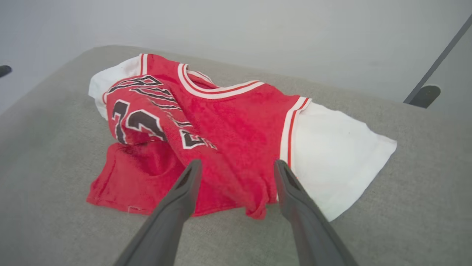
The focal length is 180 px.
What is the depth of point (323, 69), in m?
0.454
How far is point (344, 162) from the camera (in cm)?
20.1
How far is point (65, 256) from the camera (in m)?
0.188
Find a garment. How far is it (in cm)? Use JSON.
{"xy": [256, 137], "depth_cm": 23.3}
